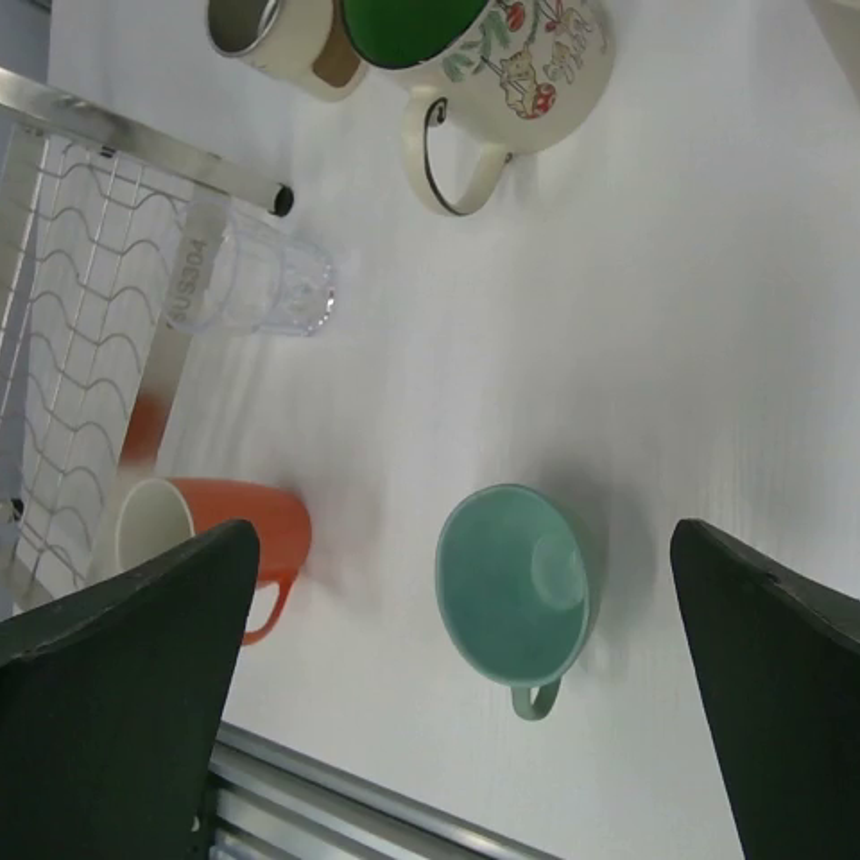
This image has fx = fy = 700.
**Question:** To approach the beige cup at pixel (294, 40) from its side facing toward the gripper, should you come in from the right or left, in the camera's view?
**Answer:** right

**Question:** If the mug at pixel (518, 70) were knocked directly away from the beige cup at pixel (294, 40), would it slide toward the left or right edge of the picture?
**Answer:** right

